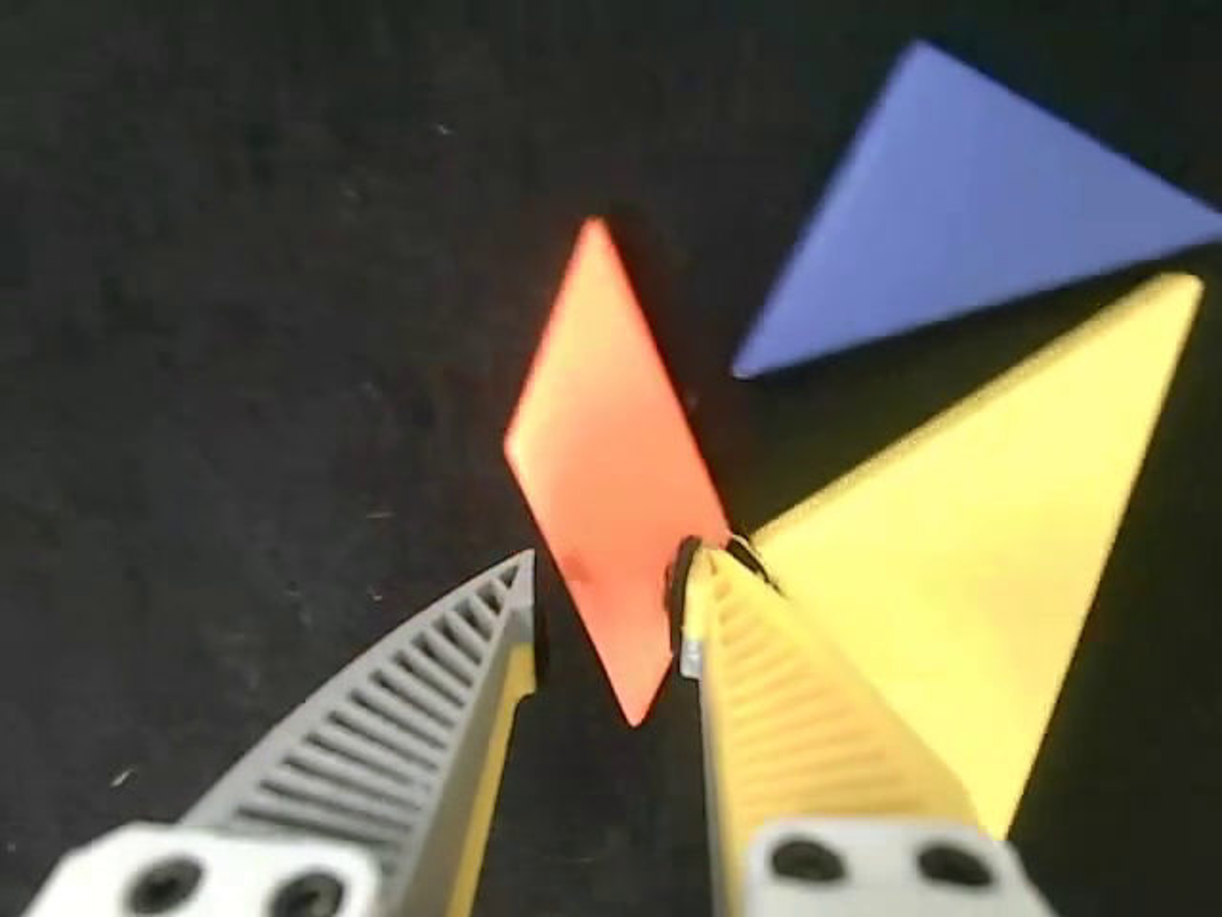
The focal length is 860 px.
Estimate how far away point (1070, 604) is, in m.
0.137
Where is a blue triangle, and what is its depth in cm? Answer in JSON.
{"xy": [955, 201], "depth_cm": 12.2}
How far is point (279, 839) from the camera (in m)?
0.077
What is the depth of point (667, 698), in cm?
14.4
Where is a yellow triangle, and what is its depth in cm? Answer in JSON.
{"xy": [974, 554], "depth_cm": 13.6}
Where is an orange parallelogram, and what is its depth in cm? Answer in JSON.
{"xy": [602, 449], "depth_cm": 13.4}
